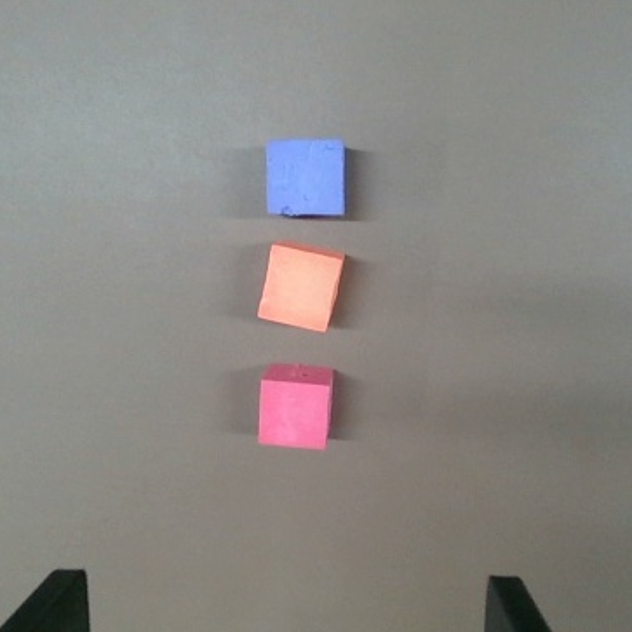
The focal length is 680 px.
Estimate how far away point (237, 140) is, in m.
0.60
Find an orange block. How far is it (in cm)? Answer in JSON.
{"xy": [303, 274], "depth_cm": 56.4}
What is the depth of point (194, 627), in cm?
70.6
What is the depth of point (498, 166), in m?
0.59
